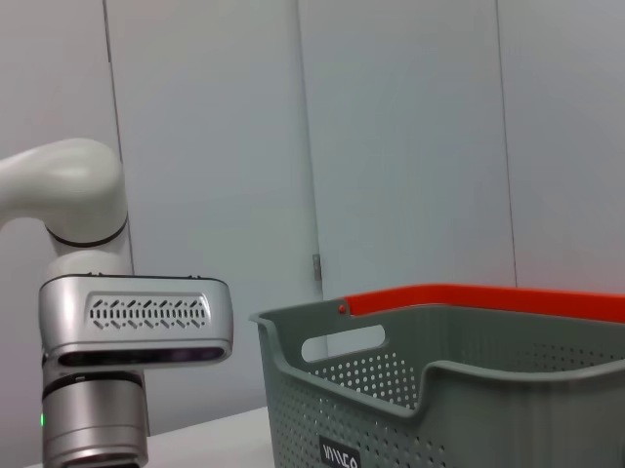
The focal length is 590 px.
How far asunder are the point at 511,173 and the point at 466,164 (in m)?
0.065

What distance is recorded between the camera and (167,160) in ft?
2.893

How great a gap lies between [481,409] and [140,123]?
68.8 centimetres

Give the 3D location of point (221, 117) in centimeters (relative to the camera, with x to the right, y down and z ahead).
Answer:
(-14.9, -18.3, 91.1)

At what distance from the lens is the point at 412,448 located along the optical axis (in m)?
0.378

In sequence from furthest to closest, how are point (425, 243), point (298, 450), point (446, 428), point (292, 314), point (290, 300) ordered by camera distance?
point (290, 300) > point (425, 243) > point (292, 314) > point (298, 450) > point (446, 428)

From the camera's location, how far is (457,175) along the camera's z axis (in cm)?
71.5

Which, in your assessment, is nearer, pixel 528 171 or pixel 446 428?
pixel 446 428

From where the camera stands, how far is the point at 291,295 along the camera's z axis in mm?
974

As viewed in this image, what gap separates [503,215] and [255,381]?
498mm

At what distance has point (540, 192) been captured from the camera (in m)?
0.620

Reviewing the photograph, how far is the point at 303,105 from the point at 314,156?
0.281 ft

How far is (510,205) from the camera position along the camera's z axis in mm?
655

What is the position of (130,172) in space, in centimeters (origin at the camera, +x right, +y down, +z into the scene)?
(-27.2, -9.3, 86.1)

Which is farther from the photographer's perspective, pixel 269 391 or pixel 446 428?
pixel 269 391

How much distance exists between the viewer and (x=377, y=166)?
83.6cm

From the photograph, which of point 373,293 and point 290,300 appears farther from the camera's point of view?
point 290,300

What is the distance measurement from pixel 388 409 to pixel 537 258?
12.46 inches

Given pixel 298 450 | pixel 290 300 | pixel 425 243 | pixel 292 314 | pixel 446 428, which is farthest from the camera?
pixel 290 300

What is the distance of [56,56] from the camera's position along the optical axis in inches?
32.06

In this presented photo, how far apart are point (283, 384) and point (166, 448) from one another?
13.62 inches

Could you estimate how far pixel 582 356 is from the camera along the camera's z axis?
0.547 m

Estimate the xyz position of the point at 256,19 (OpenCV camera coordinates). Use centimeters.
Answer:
(-9.6, -33.9, 92.6)
